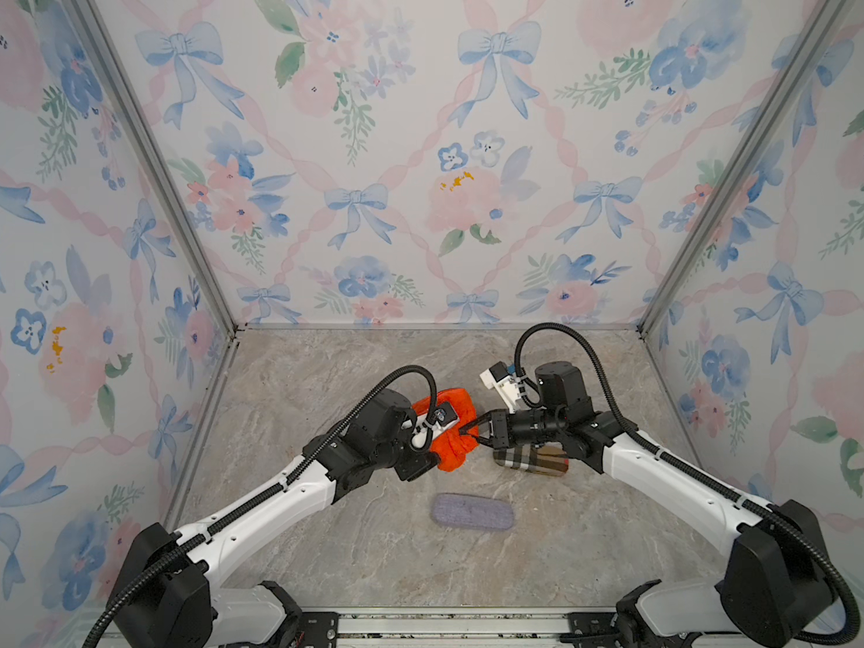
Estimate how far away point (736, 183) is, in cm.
90.7
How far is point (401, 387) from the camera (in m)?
1.107
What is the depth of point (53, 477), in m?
0.646
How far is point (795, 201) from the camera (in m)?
0.797
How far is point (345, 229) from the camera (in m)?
1.043
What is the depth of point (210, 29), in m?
0.738
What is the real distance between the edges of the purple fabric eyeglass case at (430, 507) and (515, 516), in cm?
17.1
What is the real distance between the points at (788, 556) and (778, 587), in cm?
7.4
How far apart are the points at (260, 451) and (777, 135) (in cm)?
122.9
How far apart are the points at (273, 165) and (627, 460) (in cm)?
87.0
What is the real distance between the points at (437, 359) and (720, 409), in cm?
66.4
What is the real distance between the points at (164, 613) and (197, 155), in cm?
86.6
